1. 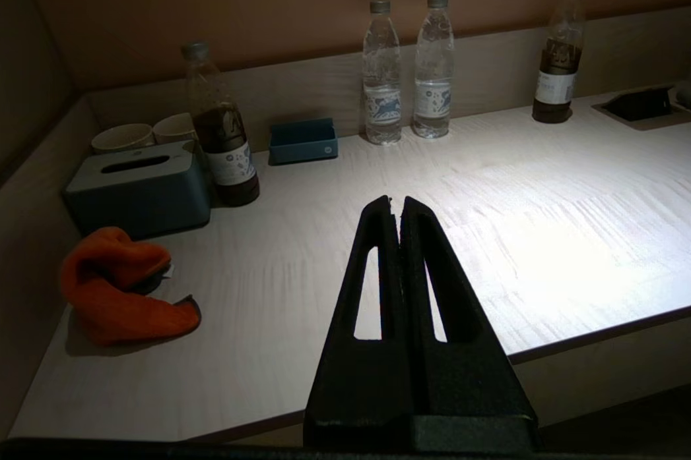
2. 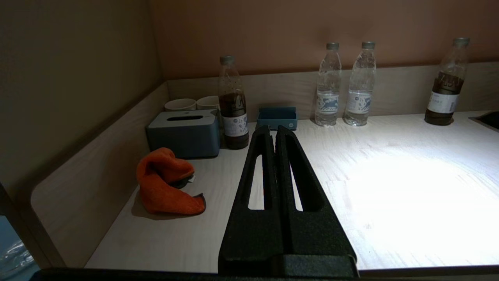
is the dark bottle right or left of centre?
Right.
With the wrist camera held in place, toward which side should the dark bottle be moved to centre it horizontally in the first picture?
Right.
